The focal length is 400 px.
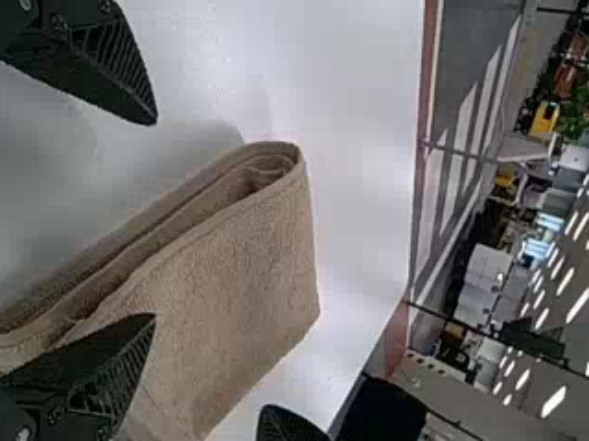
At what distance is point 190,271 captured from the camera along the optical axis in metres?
0.220

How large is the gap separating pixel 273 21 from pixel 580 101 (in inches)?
411.59

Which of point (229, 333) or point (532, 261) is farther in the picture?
point (532, 261)

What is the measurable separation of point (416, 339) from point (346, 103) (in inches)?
282.26

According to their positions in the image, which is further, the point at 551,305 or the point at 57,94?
the point at 551,305

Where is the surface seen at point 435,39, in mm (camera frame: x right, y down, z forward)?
(1021, -1315, 2828)

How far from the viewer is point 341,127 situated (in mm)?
387

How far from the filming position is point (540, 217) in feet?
26.466

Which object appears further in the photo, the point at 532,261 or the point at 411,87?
the point at 532,261

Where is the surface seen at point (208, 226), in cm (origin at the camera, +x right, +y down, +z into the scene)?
(-4.6, 0.4, 22.0)

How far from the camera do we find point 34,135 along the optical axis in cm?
16.7

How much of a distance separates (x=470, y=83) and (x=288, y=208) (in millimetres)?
4378

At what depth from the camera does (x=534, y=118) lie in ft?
24.417

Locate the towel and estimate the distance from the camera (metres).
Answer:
[234,267], 0.248 metres

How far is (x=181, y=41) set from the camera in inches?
8.22

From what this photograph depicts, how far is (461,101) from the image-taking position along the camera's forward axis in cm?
399.7

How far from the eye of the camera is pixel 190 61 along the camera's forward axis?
0.218 m

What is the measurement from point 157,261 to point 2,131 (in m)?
0.083
